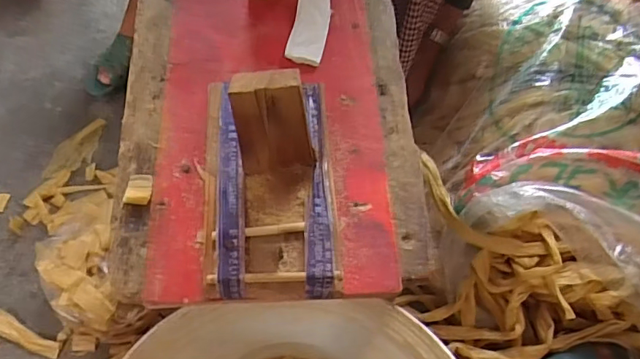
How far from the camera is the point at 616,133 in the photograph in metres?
0.724

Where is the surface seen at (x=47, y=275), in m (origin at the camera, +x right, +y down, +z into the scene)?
(-0.385, 0.136, 0.713)

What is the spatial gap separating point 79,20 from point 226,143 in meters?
0.817

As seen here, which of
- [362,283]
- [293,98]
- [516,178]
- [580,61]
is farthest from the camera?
[580,61]

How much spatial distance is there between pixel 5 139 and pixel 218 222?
2.370 feet

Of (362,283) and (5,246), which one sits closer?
(362,283)

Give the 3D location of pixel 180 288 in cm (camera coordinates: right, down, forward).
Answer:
(-9.0, 7.0, 32.5)

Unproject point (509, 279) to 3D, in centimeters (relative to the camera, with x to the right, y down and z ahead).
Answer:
(26.0, 13.8, 69.1)

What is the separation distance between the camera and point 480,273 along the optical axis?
0.684 meters

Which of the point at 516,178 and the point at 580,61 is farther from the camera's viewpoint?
the point at 580,61

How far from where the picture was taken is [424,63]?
0.811 metres

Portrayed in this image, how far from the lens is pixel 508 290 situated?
681mm

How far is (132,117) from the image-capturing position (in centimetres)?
39.8

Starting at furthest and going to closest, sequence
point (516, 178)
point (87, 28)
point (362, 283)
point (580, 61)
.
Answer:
point (87, 28) → point (580, 61) → point (516, 178) → point (362, 283)

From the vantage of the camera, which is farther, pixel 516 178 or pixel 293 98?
pixel 516 178

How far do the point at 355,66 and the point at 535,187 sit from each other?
341 mm

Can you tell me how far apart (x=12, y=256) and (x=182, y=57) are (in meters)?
0.556

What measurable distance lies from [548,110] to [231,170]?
54.3cm

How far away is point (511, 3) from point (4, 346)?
89.1 centimetres

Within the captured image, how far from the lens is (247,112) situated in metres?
0.302

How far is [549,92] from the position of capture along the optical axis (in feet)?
2.338

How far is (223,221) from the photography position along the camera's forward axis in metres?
0.323

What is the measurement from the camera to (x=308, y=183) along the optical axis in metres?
0.344
